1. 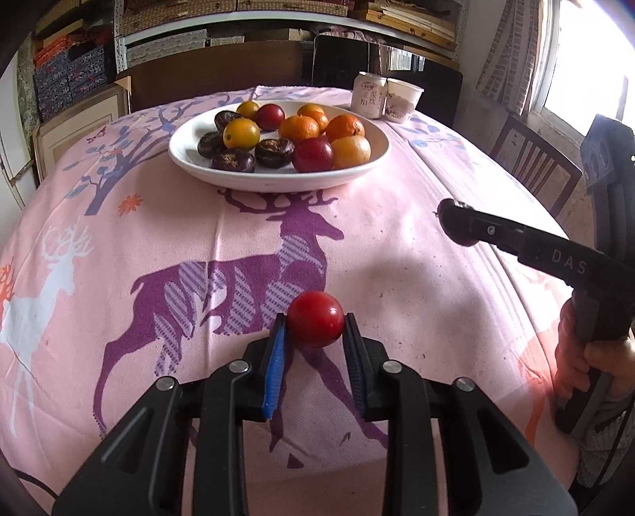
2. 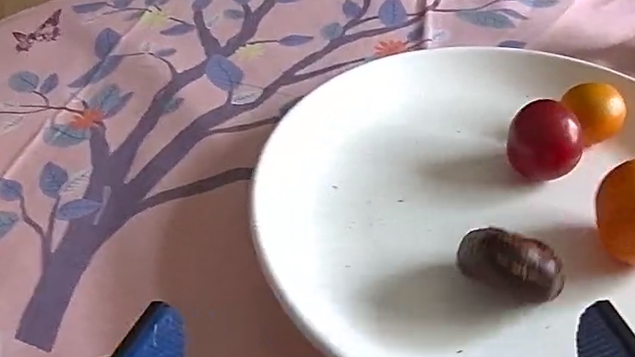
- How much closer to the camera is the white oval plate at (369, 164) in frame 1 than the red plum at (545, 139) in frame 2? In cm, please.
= 5.0
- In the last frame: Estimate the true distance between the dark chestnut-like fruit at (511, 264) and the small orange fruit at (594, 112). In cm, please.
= 12.7
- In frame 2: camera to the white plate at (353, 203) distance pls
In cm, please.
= 25.1
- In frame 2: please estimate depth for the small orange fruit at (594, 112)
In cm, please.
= 27.6
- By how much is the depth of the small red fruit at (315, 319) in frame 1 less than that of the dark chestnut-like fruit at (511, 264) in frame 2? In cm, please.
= 8.7
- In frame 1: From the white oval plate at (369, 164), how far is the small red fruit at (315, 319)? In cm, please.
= 14.8
